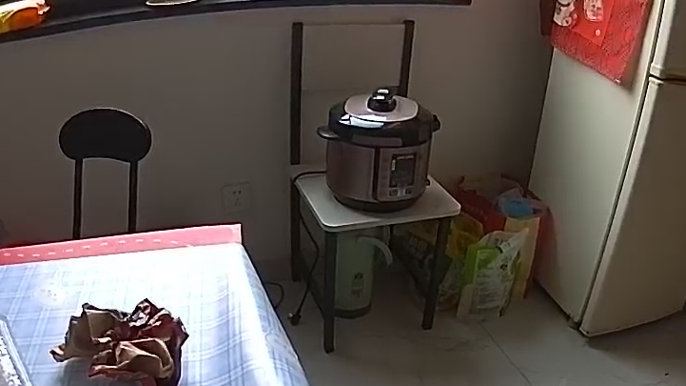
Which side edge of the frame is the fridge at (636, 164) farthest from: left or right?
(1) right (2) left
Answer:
2
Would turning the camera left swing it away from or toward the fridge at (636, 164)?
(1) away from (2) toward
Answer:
1
